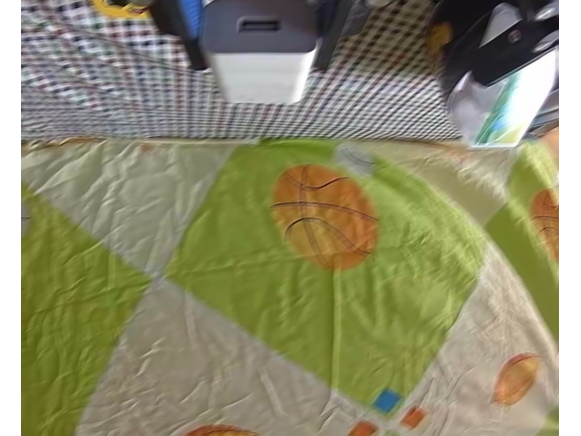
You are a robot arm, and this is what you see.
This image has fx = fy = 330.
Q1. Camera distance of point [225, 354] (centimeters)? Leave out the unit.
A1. 43.2

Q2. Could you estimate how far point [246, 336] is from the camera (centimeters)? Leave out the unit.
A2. 43.9

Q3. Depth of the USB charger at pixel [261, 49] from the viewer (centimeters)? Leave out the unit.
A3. 9.0

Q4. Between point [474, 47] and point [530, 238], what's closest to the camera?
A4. point [474, 47]

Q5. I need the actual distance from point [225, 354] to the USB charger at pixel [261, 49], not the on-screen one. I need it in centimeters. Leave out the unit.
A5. 42.8

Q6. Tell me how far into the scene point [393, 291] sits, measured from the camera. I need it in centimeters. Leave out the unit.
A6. 47.7

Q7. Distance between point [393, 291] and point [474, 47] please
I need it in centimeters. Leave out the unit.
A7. 37.0

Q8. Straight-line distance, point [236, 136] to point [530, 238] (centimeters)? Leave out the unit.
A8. 59.9

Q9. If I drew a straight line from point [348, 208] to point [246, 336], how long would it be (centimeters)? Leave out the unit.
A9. 23.5

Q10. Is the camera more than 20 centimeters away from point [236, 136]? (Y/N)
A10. Y

